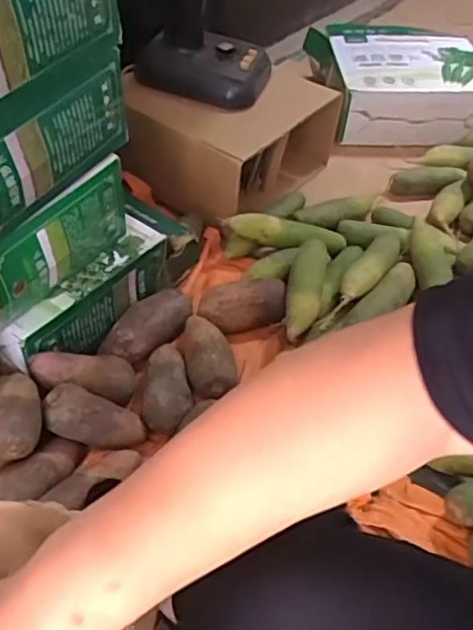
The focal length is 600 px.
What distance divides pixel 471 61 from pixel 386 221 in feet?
1.85

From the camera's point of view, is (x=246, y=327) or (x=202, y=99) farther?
(x=202, y=99)

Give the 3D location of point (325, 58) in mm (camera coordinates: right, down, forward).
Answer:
(232, -672, 1565)

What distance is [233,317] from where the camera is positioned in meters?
0.95

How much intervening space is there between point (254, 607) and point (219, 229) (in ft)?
2.95

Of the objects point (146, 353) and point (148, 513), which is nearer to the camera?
point (148, 513)

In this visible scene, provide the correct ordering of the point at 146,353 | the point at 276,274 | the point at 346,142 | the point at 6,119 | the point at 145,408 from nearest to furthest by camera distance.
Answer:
the point at 6,119
the point at 145,408
the point at 146,353
the point at 276,274
the point at 346,142

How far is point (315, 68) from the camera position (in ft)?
5.32

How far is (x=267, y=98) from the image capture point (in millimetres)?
1149

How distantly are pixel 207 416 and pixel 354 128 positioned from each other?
4.126 feet

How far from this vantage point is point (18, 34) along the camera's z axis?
57.6 centimetres

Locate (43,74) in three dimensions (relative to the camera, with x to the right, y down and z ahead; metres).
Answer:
(-0.202, -0.252, 0.628)

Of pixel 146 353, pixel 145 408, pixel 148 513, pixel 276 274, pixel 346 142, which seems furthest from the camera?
pixel 346 142

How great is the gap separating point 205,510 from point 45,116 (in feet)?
1.81

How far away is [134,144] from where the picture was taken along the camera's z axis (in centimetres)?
117.2

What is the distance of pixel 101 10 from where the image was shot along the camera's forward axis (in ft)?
2.19

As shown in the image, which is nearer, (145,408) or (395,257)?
(145,408)

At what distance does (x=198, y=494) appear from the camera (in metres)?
0.24

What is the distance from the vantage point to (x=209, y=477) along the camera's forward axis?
0.24m

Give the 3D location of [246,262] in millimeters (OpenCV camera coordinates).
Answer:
(18, -96, 1108)

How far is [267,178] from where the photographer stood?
47.66 inches

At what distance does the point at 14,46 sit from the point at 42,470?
0.48 metres

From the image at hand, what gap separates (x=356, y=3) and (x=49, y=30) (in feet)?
5.81
